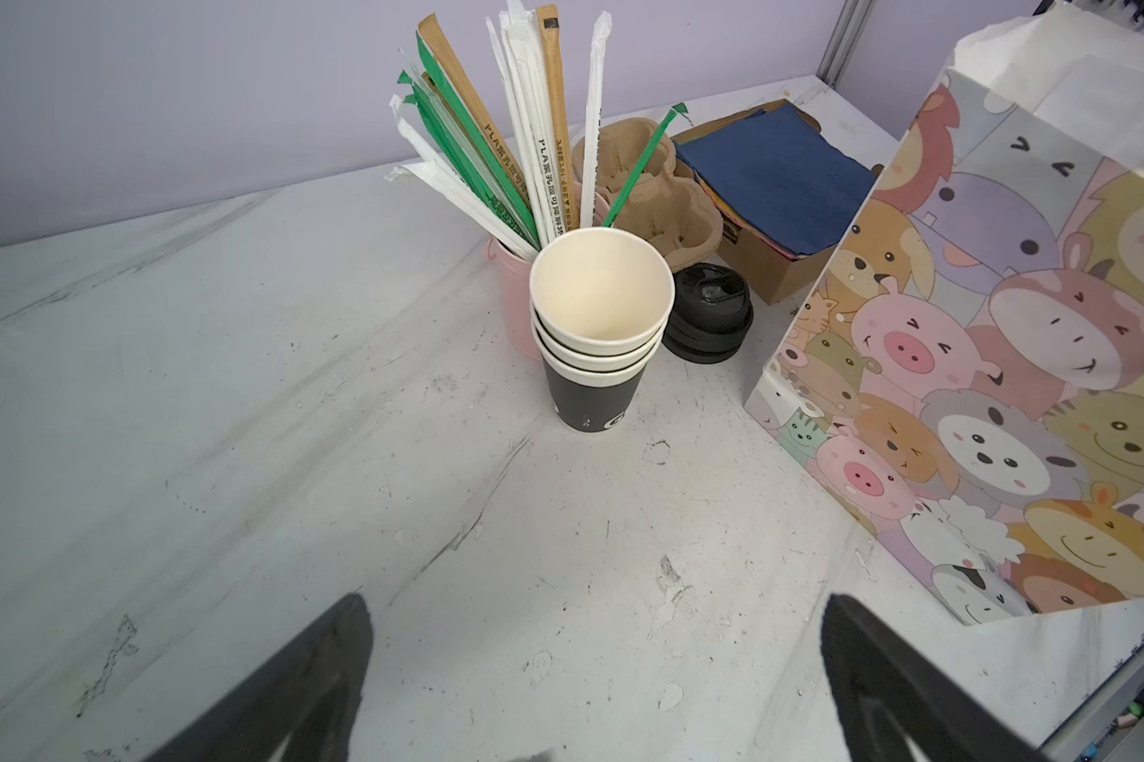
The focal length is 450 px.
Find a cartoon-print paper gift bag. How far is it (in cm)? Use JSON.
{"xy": [1007, 384], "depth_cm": 21.6}
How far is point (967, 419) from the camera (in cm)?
24.1
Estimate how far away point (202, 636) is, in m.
0.283
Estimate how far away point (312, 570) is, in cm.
30.6
